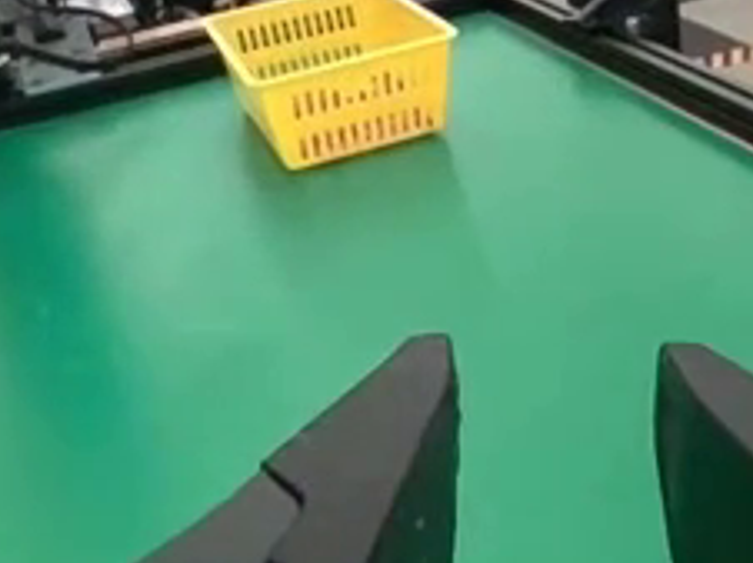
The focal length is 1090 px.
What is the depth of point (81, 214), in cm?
55.9
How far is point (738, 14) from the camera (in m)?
2.631
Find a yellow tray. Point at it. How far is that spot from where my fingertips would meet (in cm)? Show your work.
Where the fingertips would meet: at (563, 387), depth: about 10.9 cm
Yellow tray: at (361, 78), depth: about 56.8 cm
Ahead = object depth - fingertip depth = 56.8 - 10.9 = 45.9 cm
Right of the fingertips: about -6.1 cm
Down from the fingertips: about -8.4 cm
Total distance = sqrt(ahead^2 + right^2 + down^2) = sqrt(45.9^2 + (-6.1)^2 + (-8.4)^2) = 47.1 cm
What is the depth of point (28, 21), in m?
0.747
